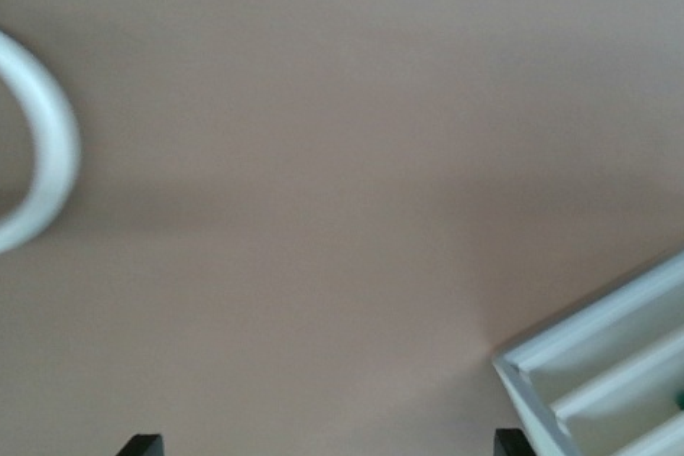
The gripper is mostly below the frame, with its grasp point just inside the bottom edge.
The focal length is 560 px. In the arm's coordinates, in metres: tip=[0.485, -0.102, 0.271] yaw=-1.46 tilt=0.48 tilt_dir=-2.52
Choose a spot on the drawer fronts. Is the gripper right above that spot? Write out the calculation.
Drawer fronts: pixel (681, 378)
Going straight down, the gripper lands at: (253, 136)
Error right in the image ≈ 0.330 m
Error up in the image ≈ -0.214 m
Image right, in the arm's axes = (cos(yaw), sin(yaw)) = (cos(-1.46), sin(-1.46)) = (0.111, -0.994)
Image up, in the arm's axes = (-sin(yaw), cos(yaw)) = (0.994, 0.111)
Move = error right × image right + error up × image up = 0.330 × (0.111, -0.994) + (-0.214) × (0.994, 0.111) = (-0.176, -0.352) m
Goal = tip + move = (0.485, -0.102) + (-0.176, -0.352) = (0.309, -0.454) m
Distance to move = √((-0.176)² + (-0.352)²) = 0.394 m
Lined up (within 0.02 m)? 0.394 ≥ 0.02, so no
